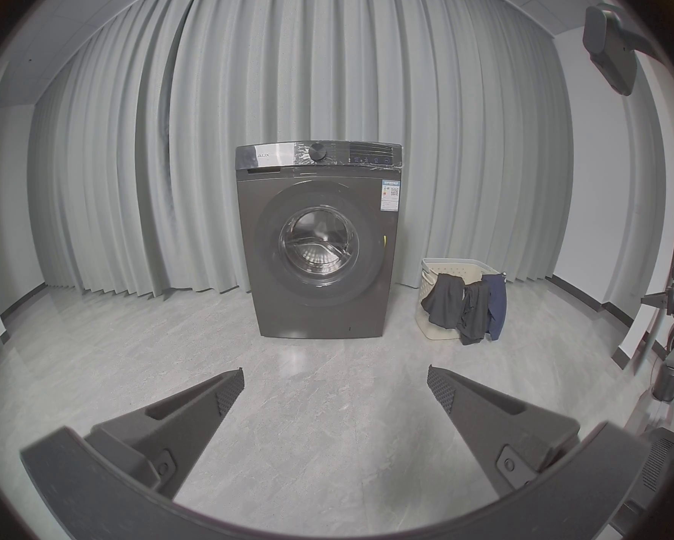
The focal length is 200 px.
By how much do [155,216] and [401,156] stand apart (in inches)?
58.78

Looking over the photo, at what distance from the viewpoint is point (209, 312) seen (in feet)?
3.498

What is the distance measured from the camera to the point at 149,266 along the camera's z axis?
3.237 feet

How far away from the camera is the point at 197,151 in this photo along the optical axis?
91.3 cm

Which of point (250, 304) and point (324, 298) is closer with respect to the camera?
point (324, 298)

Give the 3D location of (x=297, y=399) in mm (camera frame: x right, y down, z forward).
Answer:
(-136, 457, 616)

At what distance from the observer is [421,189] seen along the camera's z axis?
1.149 m

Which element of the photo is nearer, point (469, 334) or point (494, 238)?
point (469, 334)

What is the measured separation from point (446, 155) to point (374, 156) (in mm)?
833

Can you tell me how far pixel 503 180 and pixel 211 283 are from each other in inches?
92.12

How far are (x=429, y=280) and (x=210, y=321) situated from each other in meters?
1.178

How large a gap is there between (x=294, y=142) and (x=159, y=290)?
1.345 metres

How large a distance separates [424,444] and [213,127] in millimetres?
1798

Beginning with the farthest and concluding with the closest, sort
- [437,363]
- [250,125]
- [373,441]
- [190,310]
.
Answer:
[190,310] → [250,125] → [437,363] → [373,441]

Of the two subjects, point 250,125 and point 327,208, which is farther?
point 250,125

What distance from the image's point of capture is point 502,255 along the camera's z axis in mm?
1350

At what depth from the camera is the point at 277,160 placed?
0.591 m

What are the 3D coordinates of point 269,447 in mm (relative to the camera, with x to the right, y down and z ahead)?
(-197, 529, 446)

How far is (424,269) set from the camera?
0.913 meters

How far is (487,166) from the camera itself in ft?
3.680

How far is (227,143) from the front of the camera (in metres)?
0.923

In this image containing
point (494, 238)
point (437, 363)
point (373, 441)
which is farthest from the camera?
point (494, 238)

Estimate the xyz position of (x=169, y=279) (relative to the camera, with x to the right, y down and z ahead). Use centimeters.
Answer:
(-125.7, 6.8, 120.3)
